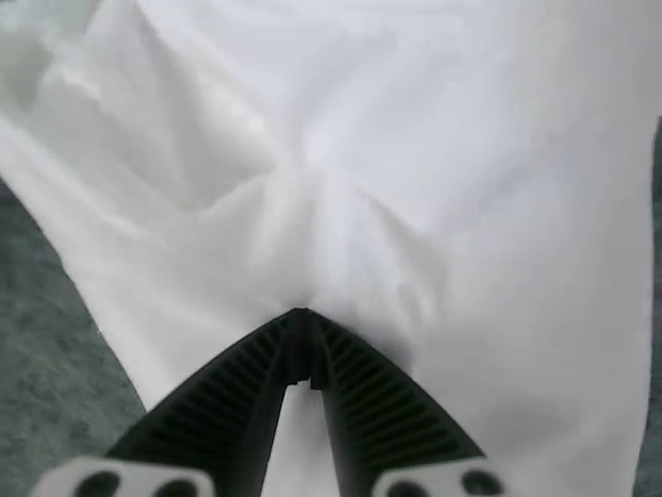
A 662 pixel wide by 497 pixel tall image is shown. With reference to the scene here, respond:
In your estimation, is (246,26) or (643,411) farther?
(643,411)

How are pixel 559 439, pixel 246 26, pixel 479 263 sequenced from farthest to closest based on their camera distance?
pixel 559 439
pixel 479 263
pixel 246 26

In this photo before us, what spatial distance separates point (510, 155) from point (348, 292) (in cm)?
5.3

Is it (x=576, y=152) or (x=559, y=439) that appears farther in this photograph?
(x=559, y=439)

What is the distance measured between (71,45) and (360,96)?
0.06 m

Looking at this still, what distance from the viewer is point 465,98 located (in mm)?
101

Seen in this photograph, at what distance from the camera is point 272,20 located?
9.5 cm

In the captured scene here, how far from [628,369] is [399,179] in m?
0.09

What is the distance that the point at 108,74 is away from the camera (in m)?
0.10

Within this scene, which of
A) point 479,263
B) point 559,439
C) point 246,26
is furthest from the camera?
point 559,439

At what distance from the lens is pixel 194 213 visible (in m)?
0.12

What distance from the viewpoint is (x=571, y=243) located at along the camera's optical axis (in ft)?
0.37

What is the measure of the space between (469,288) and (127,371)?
0.10m

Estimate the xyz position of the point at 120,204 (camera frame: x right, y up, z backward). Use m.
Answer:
(-0.054, 0.011, -0.115)

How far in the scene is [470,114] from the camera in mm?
103

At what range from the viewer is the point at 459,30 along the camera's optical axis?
3.73 inches

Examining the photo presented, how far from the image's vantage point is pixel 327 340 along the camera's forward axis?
115mm

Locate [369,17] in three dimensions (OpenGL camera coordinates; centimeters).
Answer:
(0.6, 4.7, -9.4)

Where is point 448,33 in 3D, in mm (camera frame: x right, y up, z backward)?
(22, 44, -95)

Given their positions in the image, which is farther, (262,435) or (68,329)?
(68,329)

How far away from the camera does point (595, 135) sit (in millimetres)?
103

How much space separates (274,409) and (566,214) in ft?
0.27

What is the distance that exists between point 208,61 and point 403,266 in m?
0.07
